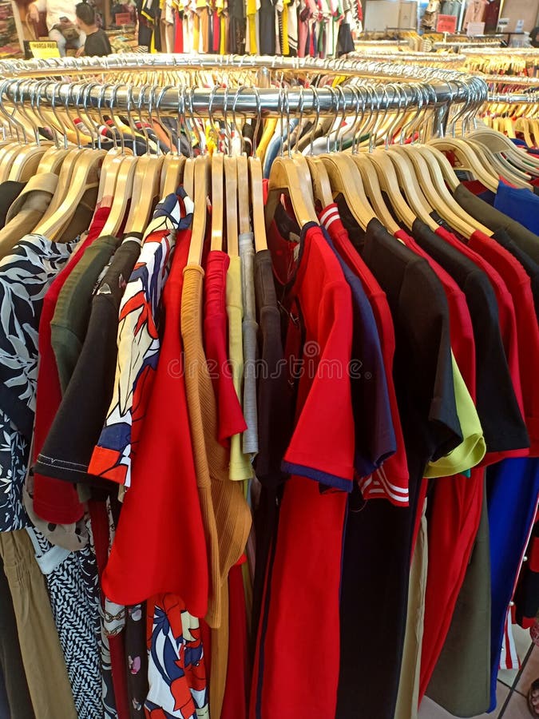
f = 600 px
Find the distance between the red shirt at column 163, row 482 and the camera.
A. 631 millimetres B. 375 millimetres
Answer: A. 631 millimetres
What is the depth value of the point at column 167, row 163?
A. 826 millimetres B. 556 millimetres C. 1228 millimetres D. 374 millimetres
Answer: A. 826 millimetres
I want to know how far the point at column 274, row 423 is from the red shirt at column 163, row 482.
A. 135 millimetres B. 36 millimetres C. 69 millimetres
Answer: A. 135 millimetres
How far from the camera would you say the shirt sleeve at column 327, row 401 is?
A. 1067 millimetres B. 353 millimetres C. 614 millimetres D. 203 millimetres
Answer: C. 614 millimetres
